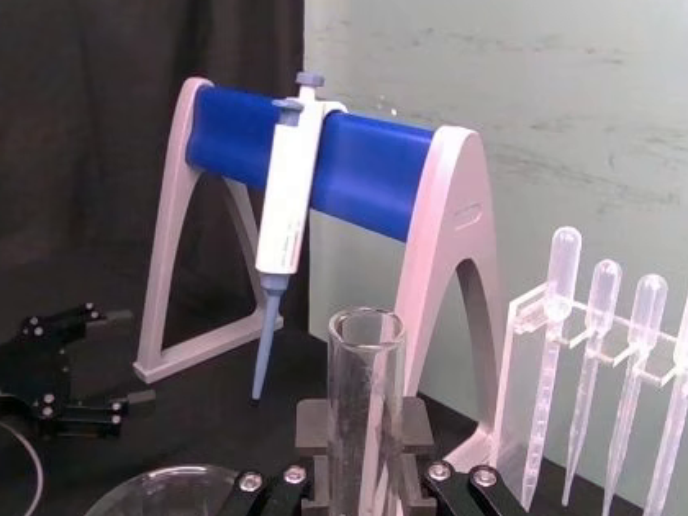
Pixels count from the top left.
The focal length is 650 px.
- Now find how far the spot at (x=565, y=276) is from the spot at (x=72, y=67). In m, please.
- Around 0.659 m.
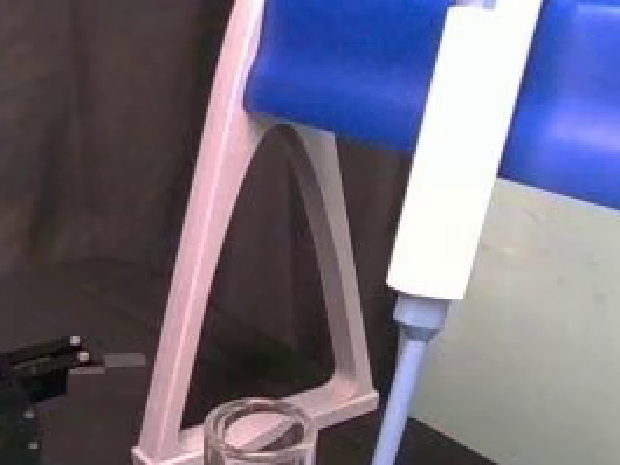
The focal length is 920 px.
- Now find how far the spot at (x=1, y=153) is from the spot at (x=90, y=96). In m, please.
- Around 0.088 m.
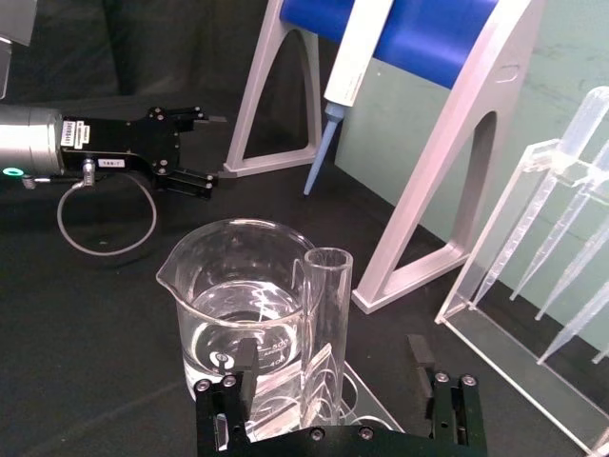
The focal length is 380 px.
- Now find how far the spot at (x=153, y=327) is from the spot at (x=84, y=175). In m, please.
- Around 0.142 m.
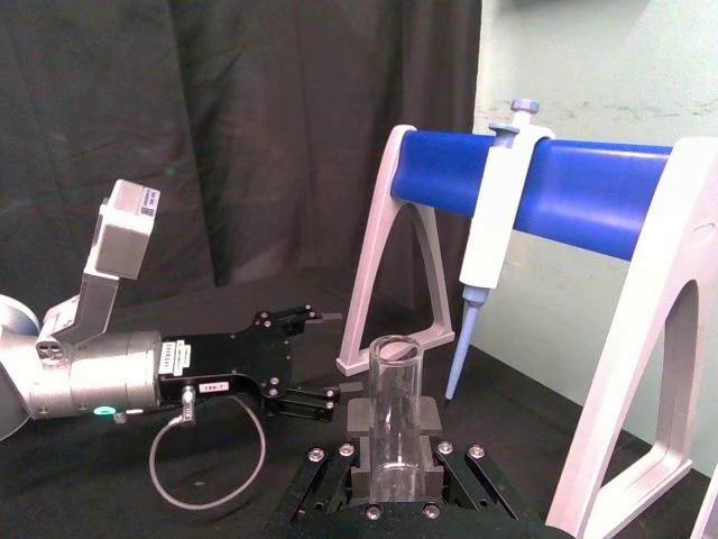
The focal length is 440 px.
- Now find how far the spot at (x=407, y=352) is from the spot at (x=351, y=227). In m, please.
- Around 0.698 m.
